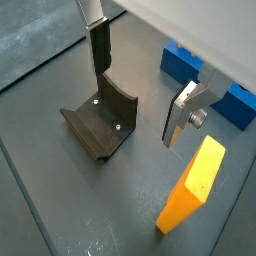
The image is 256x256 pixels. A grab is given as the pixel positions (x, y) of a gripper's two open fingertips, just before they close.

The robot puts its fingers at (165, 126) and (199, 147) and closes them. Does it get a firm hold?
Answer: No

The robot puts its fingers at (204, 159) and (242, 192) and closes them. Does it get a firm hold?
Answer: No

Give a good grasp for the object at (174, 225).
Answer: [[176, 165], [212, 198]]

